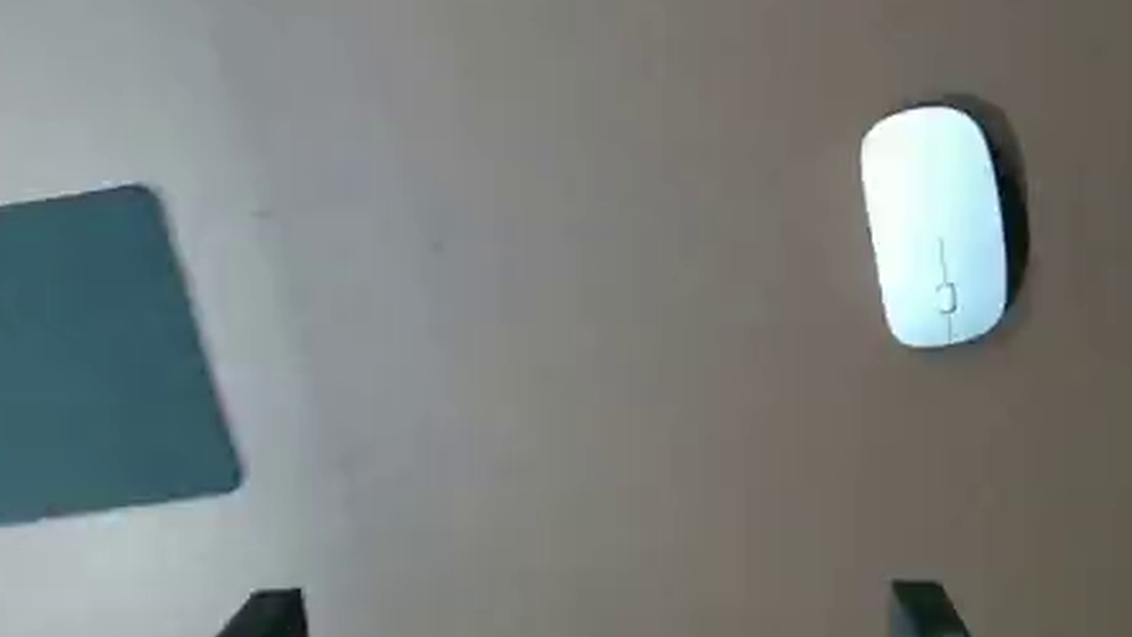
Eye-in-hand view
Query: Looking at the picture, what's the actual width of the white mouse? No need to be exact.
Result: 6 centimeters
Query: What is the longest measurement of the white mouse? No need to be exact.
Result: 11 centimeters
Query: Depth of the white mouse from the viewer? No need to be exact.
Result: 45 centimeters
